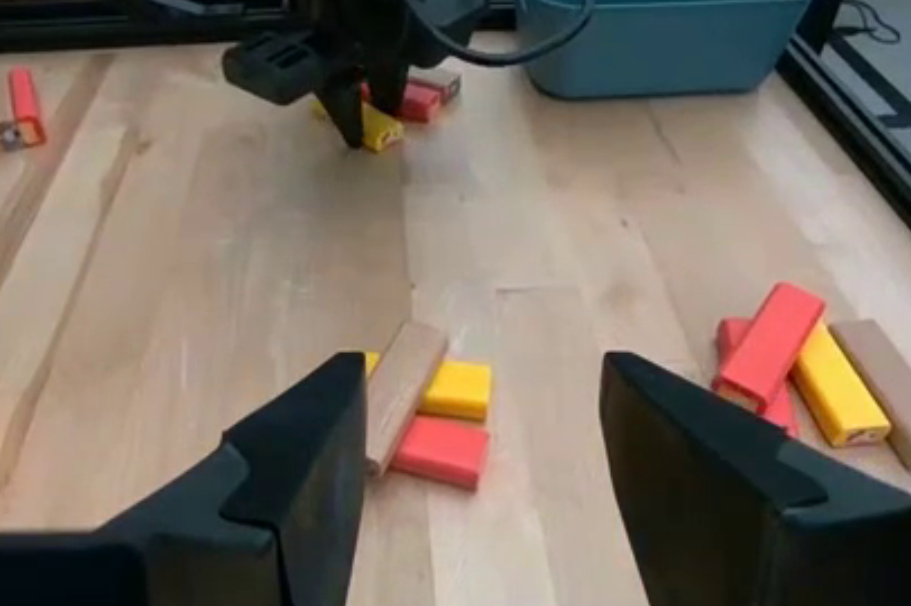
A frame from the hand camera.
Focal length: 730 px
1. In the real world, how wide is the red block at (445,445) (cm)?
3.6 cm.
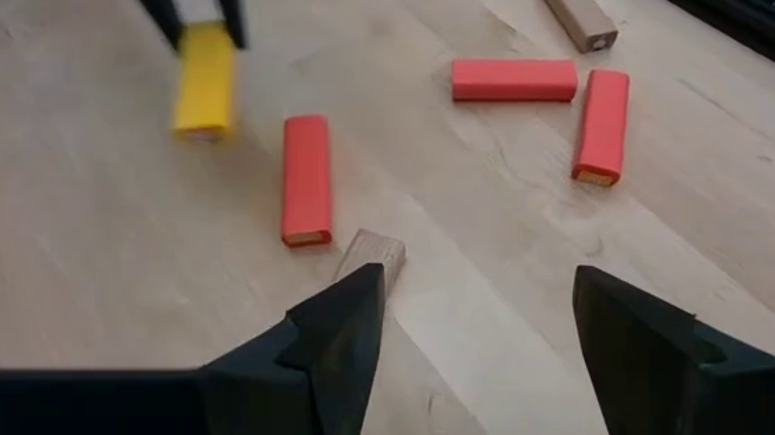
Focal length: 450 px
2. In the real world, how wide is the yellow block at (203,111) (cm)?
2.5 cm.
